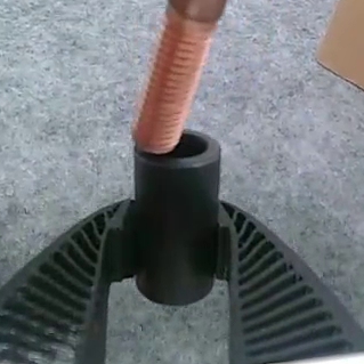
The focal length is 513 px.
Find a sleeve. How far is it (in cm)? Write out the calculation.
Pixel: (176, 217)
Edge pixels: (132, 215), (218, 220)
Size in the image = √((218 − 132)² + (220 − 215)²) = 86 px
True size ≈ 2.0 cm
Depth = focal length × true size ÷ size in the image = 513 × 2.0 ÷ 86 = 11.9 cm
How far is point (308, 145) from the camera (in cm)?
28.4
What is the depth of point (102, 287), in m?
0.100
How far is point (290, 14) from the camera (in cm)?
35.2
